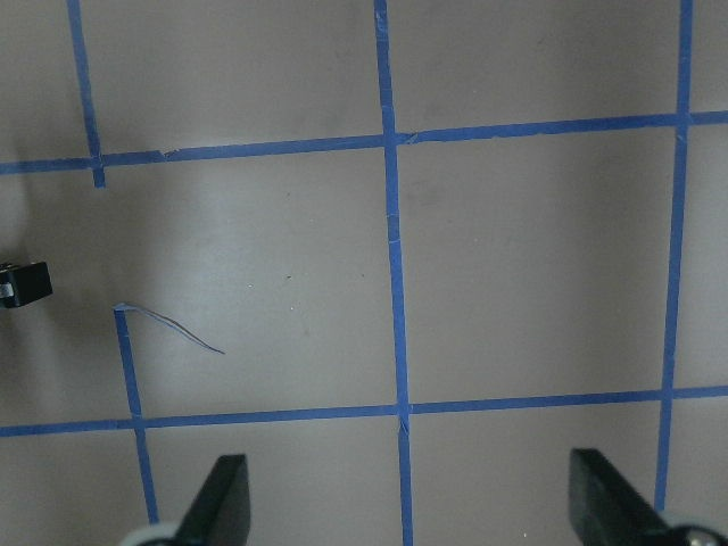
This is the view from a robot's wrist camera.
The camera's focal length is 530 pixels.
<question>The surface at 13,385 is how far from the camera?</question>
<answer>Maybe 488 mm.</answer>
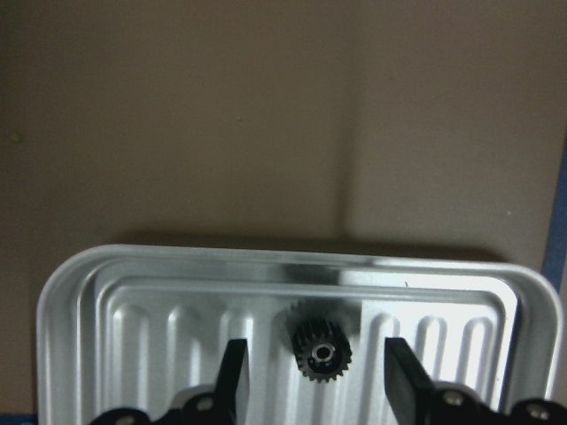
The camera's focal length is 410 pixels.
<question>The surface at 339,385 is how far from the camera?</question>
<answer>Maybe 172 mm.</answer>
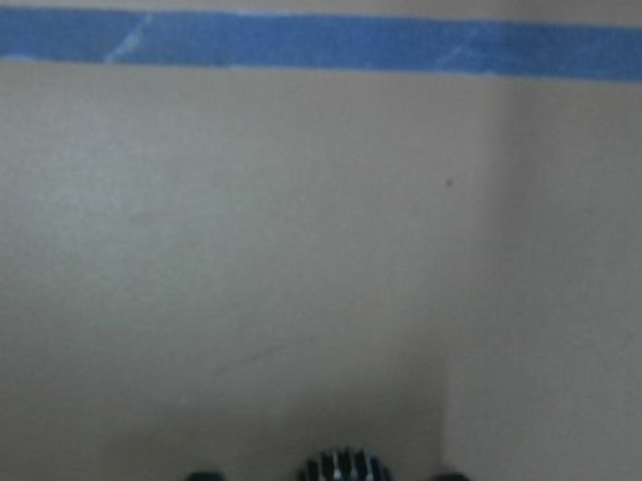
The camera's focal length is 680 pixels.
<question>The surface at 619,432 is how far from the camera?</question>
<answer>Maybe 146 mm.</answer>
